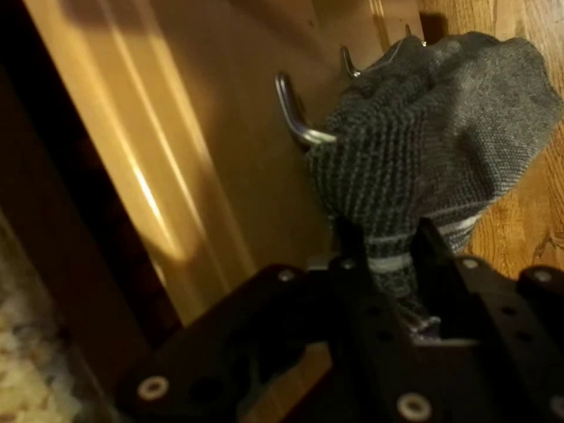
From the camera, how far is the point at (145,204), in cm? 12.0 cm
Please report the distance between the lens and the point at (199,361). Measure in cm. 8.9 cm
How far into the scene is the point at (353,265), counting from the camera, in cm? 12.6 cm
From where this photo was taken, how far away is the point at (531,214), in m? 0.977 m
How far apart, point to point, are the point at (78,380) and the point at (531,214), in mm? 1078 mm
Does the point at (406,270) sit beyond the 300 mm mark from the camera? no
